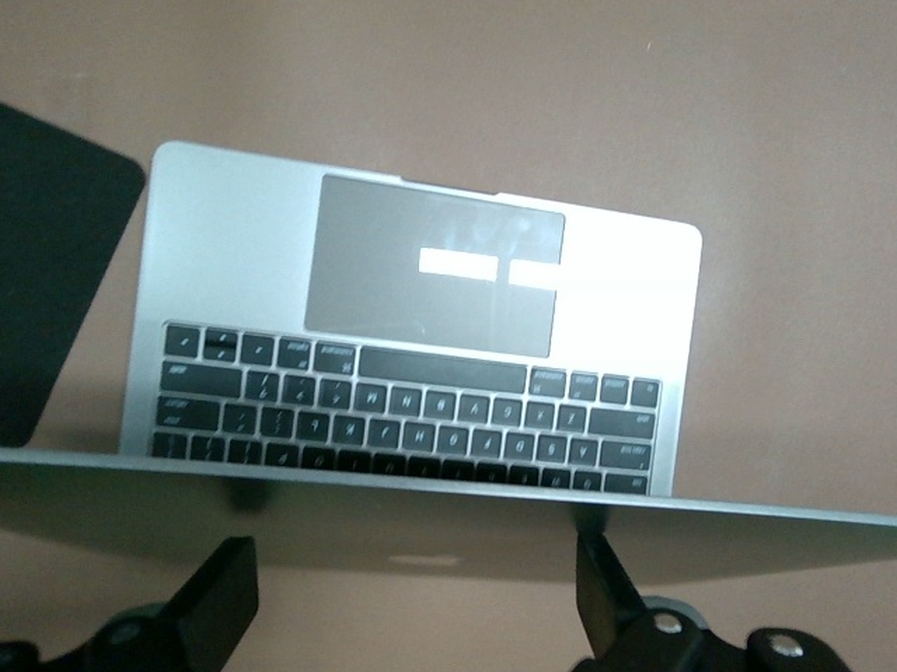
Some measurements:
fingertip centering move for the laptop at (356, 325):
4.1 cm left; 6.0 cm up
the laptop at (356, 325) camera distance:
28.9 cm
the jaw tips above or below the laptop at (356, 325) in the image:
below
